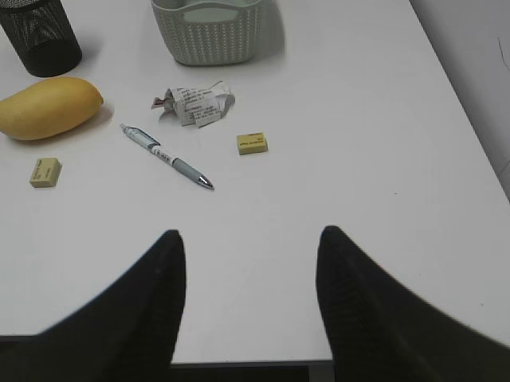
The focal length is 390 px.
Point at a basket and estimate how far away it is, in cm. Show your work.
Location: (202, 32)
Opposite edges: (161, 32), (260, 32)
Apparent span = 260 - 161 = 99 px
True span ≈ 12.6 cm
Depth = focal length * true span / apparent span = 390 * 12.6 / 99 = 49.6 cm
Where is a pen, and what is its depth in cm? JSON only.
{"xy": [139, 135], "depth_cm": 45.4}
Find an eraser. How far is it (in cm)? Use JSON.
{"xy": [46, 171], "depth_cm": 42.1}
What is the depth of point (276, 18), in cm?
61.0
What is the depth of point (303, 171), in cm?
42.7
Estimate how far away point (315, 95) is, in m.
0.503
